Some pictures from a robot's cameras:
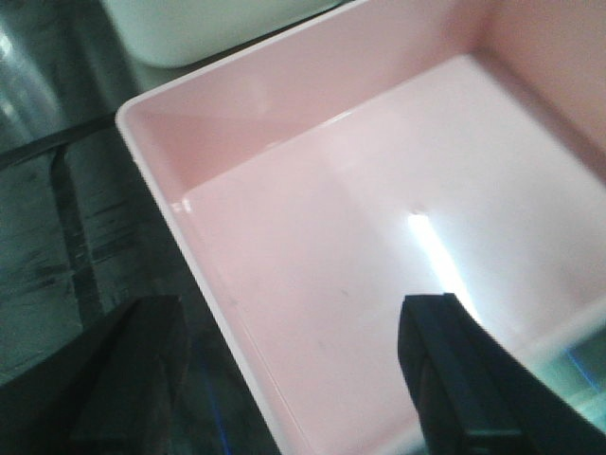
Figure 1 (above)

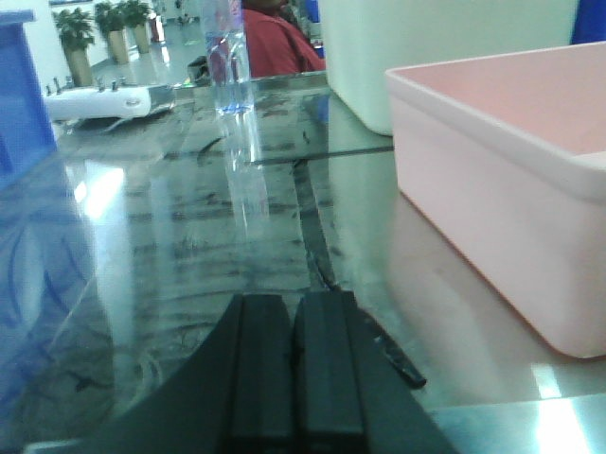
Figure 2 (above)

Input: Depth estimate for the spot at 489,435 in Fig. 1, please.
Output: Roughly 69 millimeters
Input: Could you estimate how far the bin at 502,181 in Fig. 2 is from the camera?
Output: Roughly 233 millimeters
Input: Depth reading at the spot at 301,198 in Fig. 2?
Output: Roughly 405 millimeters
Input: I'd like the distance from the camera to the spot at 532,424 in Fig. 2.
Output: Roughly 168 millimeters
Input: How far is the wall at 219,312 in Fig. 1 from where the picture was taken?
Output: Roughly 218 millimeters
